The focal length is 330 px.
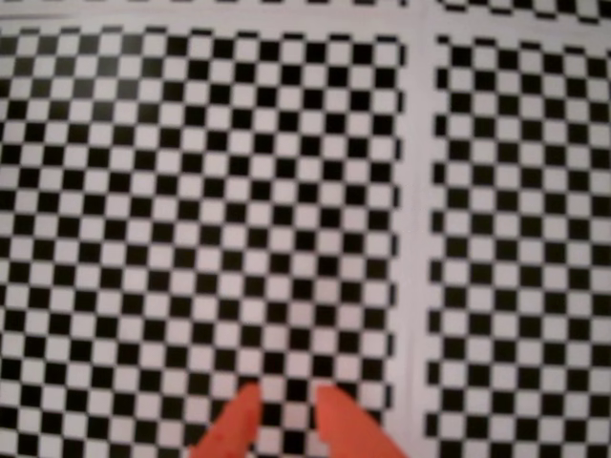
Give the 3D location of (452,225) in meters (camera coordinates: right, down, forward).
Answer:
(0.040, -0.002, 0.089)

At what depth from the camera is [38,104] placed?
93 mm

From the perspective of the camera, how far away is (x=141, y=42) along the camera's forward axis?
9.4 centimetres

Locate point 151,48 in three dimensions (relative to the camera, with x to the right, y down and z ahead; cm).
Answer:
(-4.3, -5.2, 9.3)

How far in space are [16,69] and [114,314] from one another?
7.6 cm

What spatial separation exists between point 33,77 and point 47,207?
0.038m

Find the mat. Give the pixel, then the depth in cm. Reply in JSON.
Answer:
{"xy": [192, 192], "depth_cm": 9.1}

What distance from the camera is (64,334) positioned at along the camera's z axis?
0.293 feet

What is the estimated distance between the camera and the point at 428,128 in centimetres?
9.1

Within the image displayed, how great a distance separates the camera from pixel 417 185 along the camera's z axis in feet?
0.295

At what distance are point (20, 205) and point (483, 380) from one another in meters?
0.134

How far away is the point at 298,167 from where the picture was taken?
9.1 cm

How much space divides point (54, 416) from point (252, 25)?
0.120m

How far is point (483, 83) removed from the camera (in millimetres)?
91

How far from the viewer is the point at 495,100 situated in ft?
0.298
